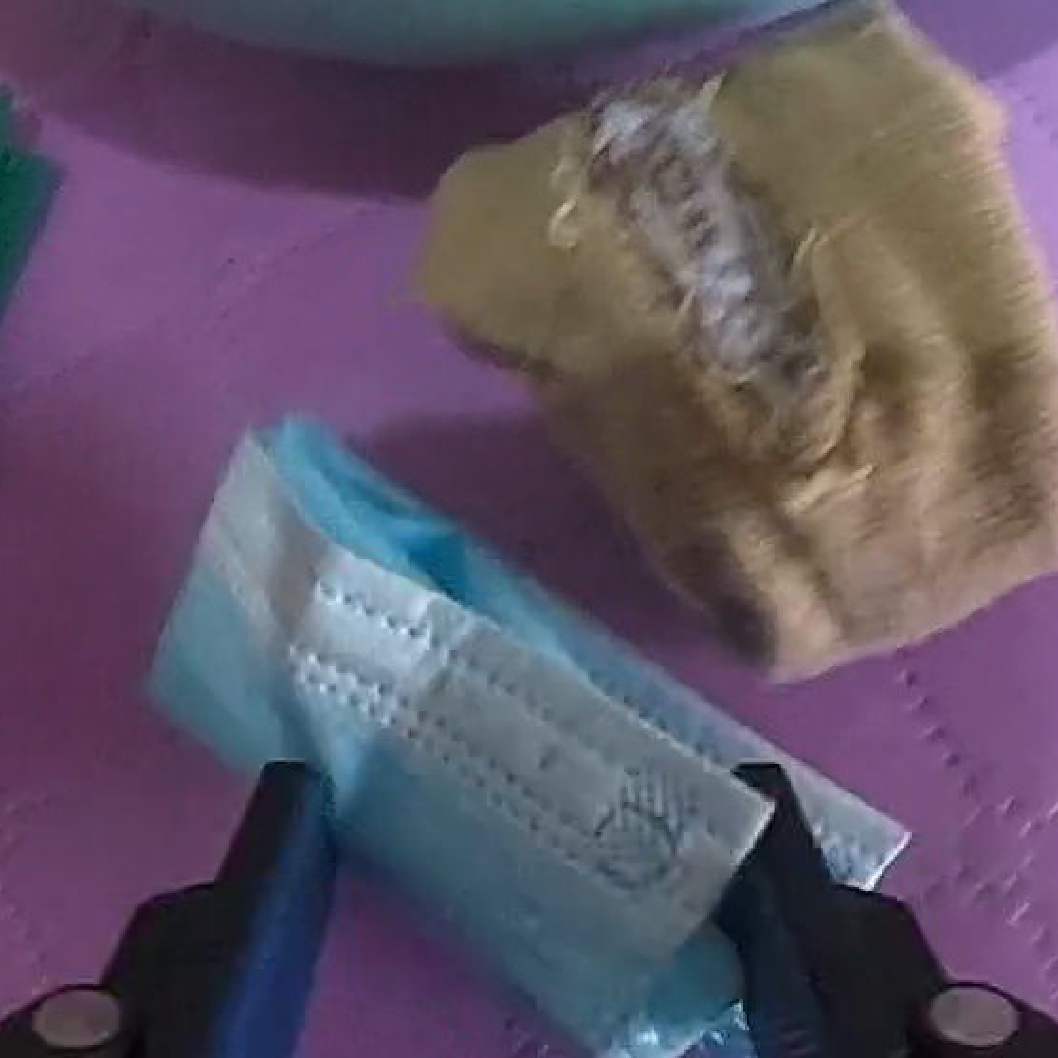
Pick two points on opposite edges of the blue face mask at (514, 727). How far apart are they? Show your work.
Real span ≈ 3.4 cm
Endpoints: (402, 890), (588, 622)
Span in pixels = √((588 − 402)² + (890 − 622)²) = 326 px
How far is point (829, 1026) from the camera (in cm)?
7.6
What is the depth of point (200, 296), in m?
0.17
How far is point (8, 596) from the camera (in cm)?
15.7
